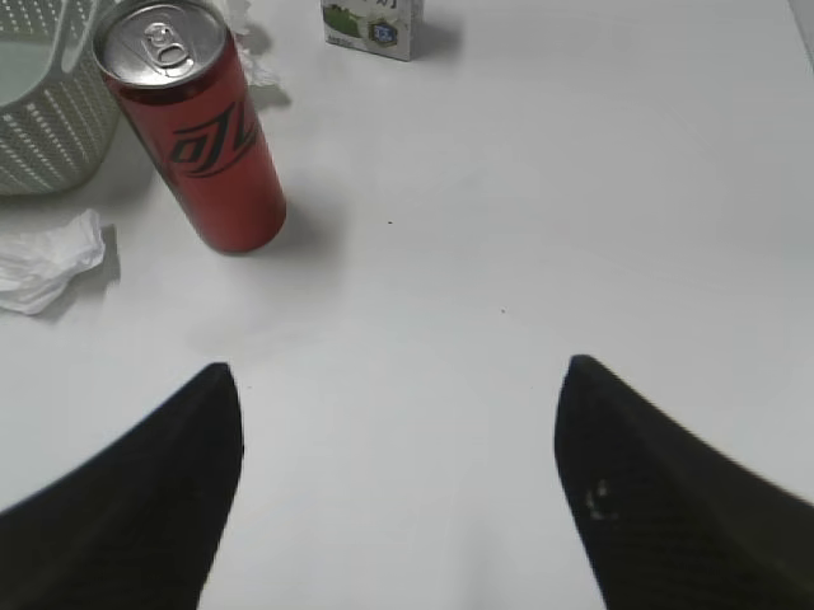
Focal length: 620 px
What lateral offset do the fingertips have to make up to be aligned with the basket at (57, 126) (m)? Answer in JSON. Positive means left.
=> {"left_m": 0.178}
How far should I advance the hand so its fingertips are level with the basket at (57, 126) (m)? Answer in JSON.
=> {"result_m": 0.242}
